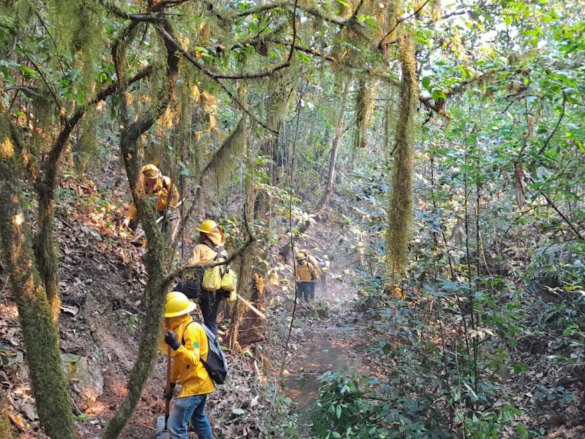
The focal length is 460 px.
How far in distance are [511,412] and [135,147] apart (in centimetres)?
473

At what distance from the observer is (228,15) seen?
4.73 meters

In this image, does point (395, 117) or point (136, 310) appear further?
point (136, 310)

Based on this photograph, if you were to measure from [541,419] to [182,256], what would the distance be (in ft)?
19.2

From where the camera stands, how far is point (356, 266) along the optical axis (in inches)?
509

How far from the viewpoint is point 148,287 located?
14.5ft

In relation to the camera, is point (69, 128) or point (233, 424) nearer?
point (69, 128)

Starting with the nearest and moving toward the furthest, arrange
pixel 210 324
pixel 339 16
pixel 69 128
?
pixel 69 128
pixel 339 16
pixel 210 324

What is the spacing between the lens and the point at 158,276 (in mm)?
4252

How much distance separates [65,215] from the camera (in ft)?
26.0

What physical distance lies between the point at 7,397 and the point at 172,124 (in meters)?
3.92

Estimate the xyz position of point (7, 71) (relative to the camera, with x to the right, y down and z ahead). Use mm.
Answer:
(-2774, -1440, 4696)

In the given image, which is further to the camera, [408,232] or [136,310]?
[136,310]

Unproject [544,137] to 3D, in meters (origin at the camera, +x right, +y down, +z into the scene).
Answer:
(3.10, -1.01, 5.43)

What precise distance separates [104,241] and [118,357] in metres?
2.57

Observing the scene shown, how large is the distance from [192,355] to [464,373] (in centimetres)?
307

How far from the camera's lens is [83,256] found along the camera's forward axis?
7.48 metres

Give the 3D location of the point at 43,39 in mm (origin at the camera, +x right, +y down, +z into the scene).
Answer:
(-2752, -1992, 5305)

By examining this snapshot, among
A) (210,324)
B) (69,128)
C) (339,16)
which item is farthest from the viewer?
(210,324)

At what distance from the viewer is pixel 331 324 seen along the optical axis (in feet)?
39.6

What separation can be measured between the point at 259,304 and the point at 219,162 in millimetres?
2706

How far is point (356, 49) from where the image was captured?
189 inches

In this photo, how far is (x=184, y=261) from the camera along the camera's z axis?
8.19 meters
